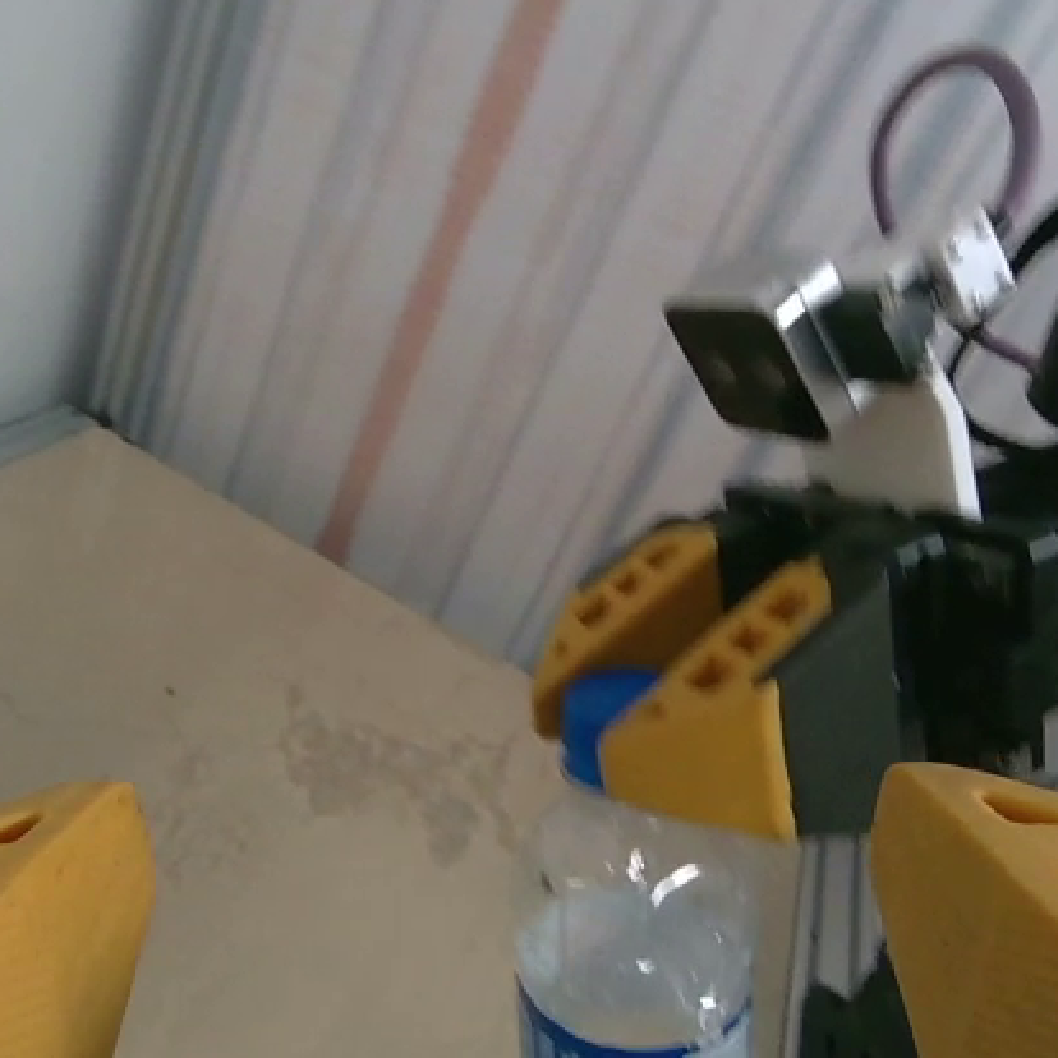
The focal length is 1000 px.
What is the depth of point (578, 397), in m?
0.82
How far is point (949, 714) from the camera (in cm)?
22.9
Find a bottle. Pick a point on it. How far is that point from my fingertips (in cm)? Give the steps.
Where the fingertips would meet: at (501, 812), depth ~ 9.4 cm
Bottle: at (632, 900), depth ~ 22.8 cm
Forward = object depth - fingertip depth = 22.8 - 9.4 = 13.4 cm
Right of the fingertips ~ 3.1 cm
Down from the fingertips ~ 7.0 cm
Distance = sqrt(forward**2 + right**2 + down**2) = sqrt(13.4**2 + 3.1**2 + 7.0**2) = 15.4 cm
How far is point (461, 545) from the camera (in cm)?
89.9
